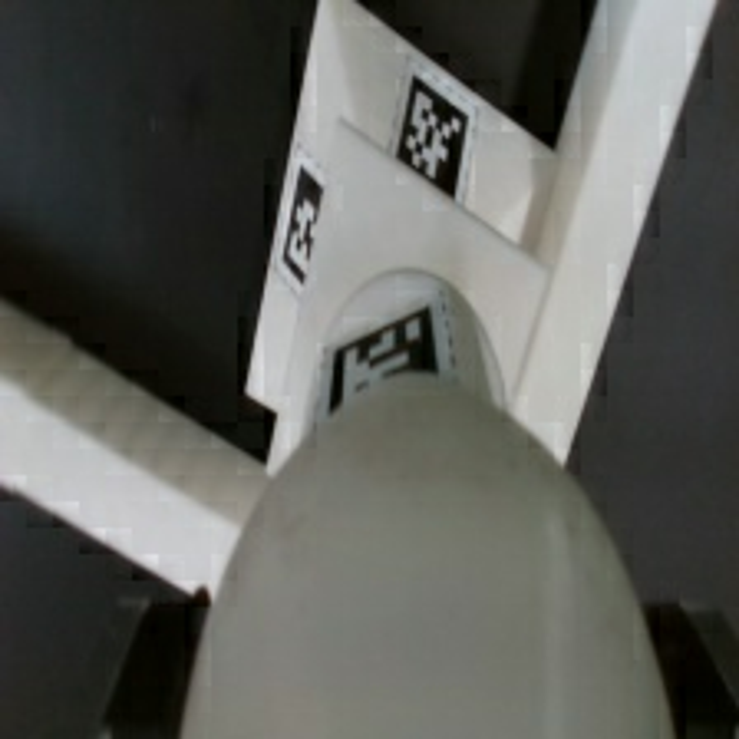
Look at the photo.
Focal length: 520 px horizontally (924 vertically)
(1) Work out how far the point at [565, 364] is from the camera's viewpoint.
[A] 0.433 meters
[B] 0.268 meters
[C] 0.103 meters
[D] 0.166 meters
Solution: D
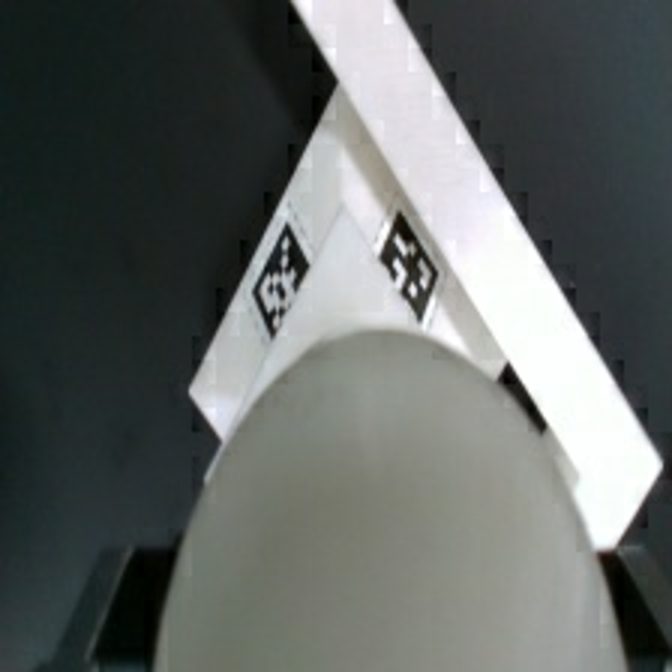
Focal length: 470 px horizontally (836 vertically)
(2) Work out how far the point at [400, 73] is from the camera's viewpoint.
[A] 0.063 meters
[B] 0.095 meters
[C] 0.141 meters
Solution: C
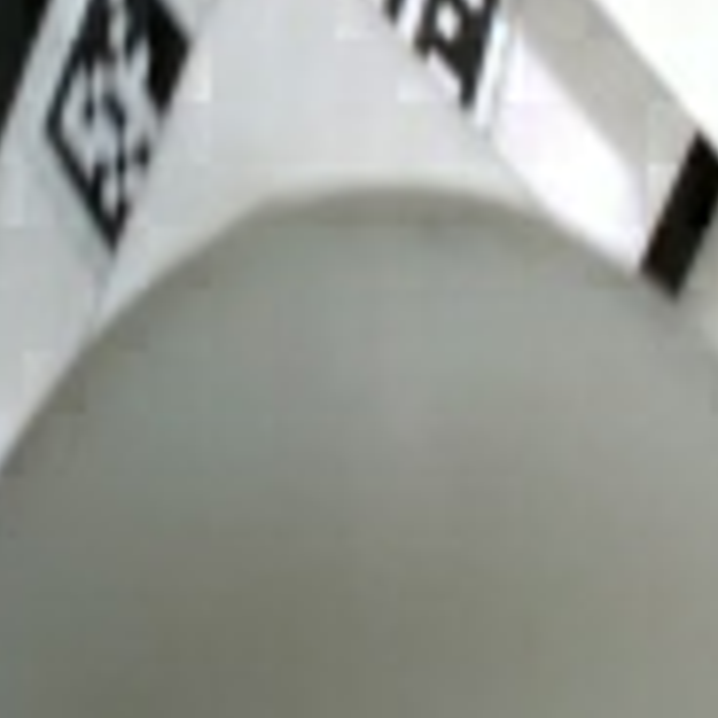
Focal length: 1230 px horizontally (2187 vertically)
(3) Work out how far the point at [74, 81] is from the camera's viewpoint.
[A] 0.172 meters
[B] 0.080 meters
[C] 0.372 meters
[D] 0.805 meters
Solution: A
